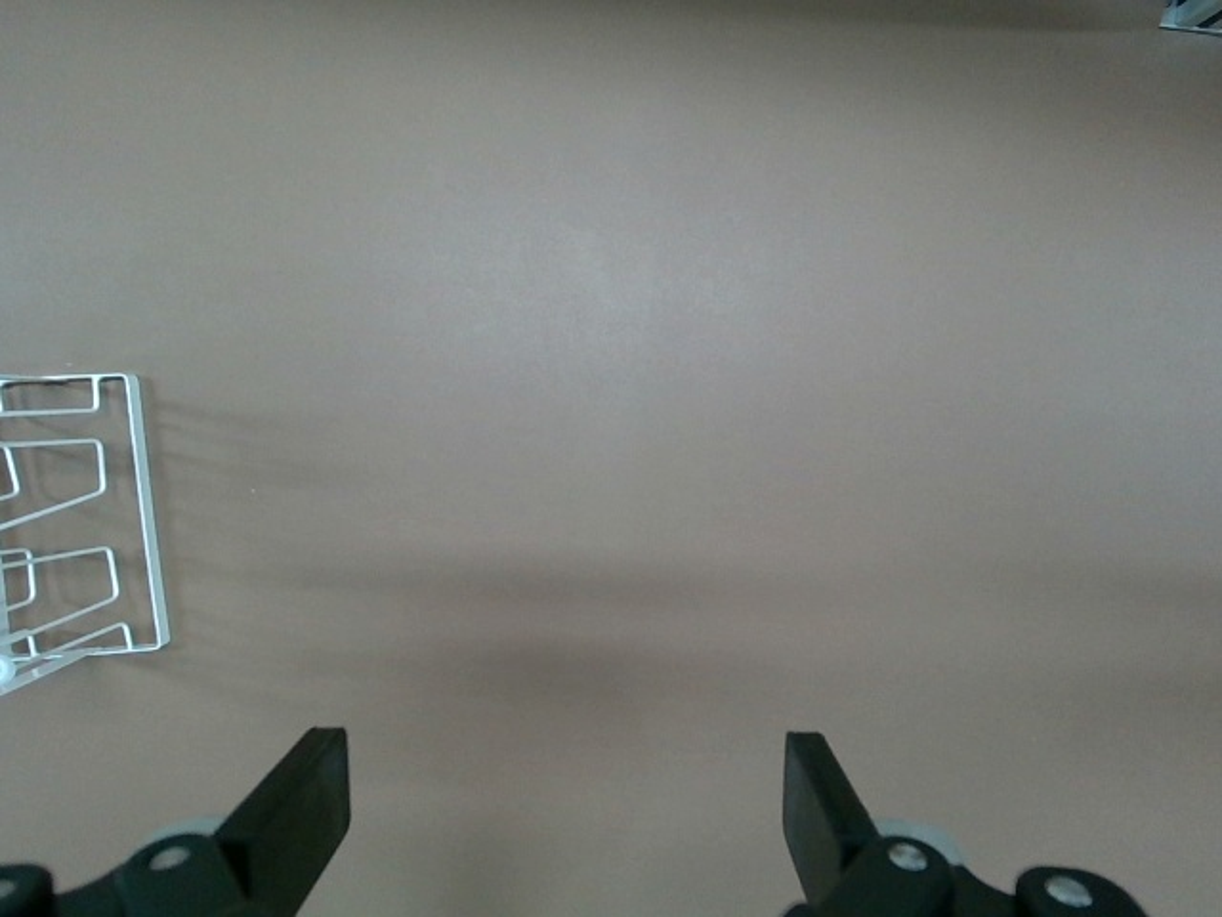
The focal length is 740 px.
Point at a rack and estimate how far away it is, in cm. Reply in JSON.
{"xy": [77, 518], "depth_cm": 60.3}
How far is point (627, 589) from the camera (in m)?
0.623
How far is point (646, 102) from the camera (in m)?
0.583
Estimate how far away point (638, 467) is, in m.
0.613
